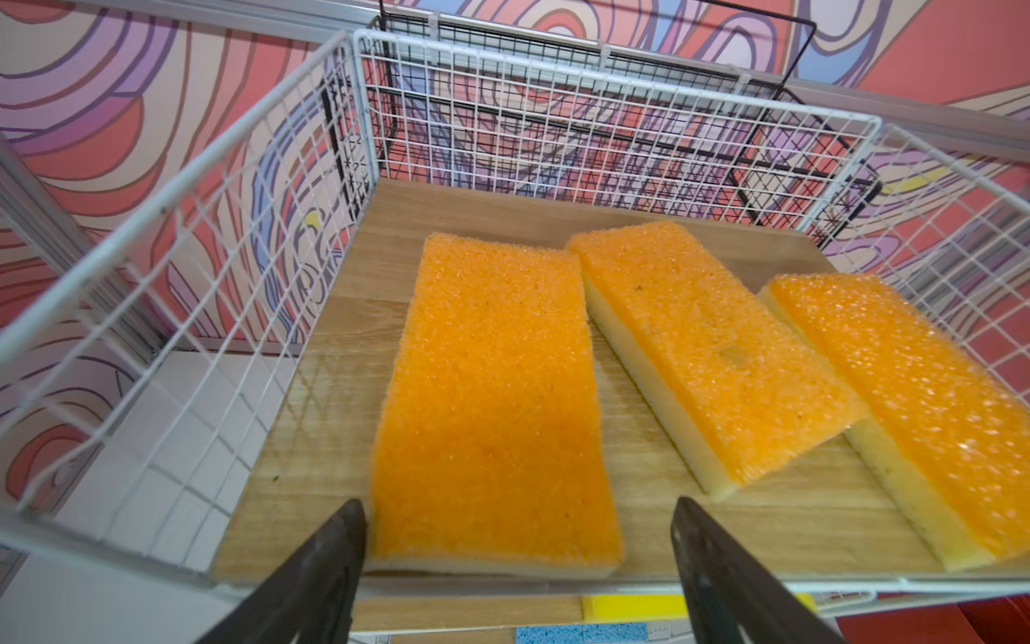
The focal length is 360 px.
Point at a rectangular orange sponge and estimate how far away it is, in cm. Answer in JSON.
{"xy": [491, 490], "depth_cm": 9.6}
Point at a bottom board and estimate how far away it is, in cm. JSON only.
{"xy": [817, 519], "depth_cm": 12.6}
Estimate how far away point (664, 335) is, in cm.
14.1
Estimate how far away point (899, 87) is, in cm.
38.0
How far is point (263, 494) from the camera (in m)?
0.105
